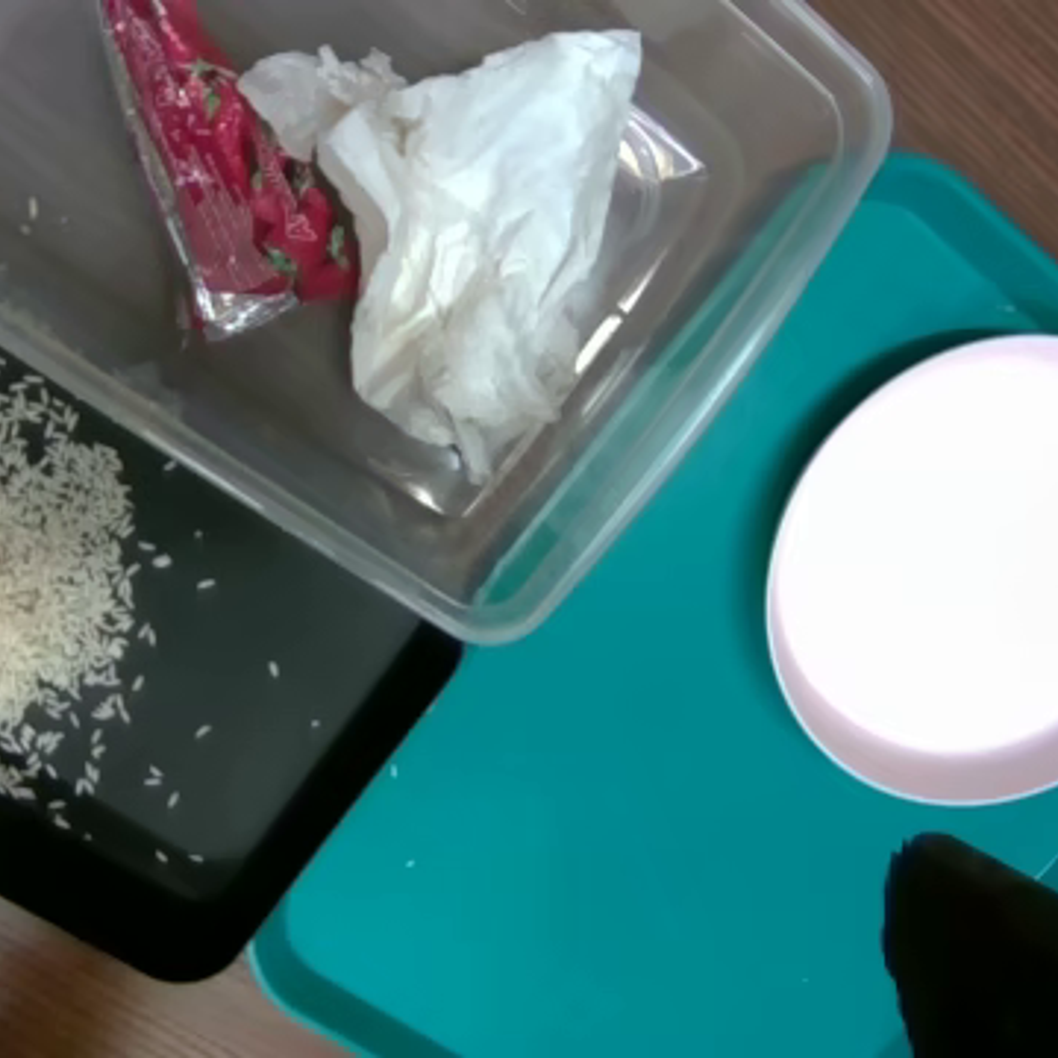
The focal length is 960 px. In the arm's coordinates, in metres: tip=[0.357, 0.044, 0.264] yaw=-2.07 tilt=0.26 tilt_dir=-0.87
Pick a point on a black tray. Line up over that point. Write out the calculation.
Black tray: at (174, 912)
Going straight down, the gripper lands at: (361, 471)
Gap right in the picture ≈ -0.077 m
Gap up in the picture ≈ -0.182 m
Picture right, in the arm's axes = (cos(yaw), sin(yaw)) = (cos(-2.07), sin(-2.07)) = (-0.479, -0.878)
Picture up, in the arm's axes = (-sin(yaw), cos(yaw)) = (0.878, -0.479)
Move = gap right · picture right + gap up · picture up = -0.077 · (-0.479, -0.878) + (-0.182) · (0.878, -0.479) = (-0.123, 0.155) m
Target = tip + move = (0.357, 0.044) + (-0.123, 0.155) = (0.234, 0.199) m
Distance to move = √((-0.123)² + 0.155²) = 0.198 m
Already lined up (within 0.02 m)? 0.198 ≥ 0.02, so no
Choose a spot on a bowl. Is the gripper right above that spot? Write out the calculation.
Bowl: at (1003, 530)
Going straight down, the gripper lands at: (361, 471)
Gap right in the picture ≈ 0.256 m
Gap up in the picture ≈ -0.023 m
Picture right, in the arm's axes = (cos(yaw), sin(yaw)) = (cos(-2.07), sin(-2.07)) = (-0.479, -0.878)
Picture up, in the arm's axes = (-sin(yaw), cos(yaw)) = (0.878, -0.479)
Move = gap right · picture right + gap up · picture up = 0.256 · (-0.479, -0.878) + (-0.023) · (0.878, -0.479) = (-0.143, -0.214) m
Target = tip + move = (0.357, 0.044) + (-0.143, -0.214) = (0.214, -0.170) m
Distance to move = √((-0.143)² + (-0.214)²) = 0.257 m
Lined up (within 0.02 m)? 0.257 ≥ 0.02, so no
